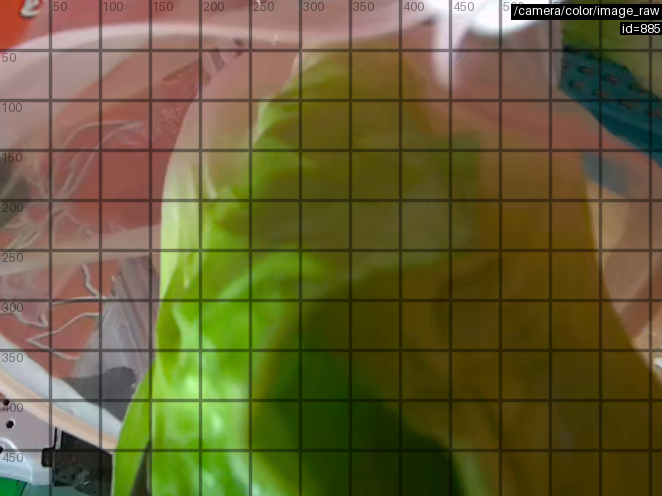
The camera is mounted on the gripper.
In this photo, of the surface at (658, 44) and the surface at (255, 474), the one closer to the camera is the surface at (255, 474).
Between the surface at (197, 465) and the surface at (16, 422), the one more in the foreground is the surface at (197, 465).
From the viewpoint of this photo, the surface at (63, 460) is 40.5 cm away.
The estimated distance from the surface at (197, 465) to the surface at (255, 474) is 0.8 cm.
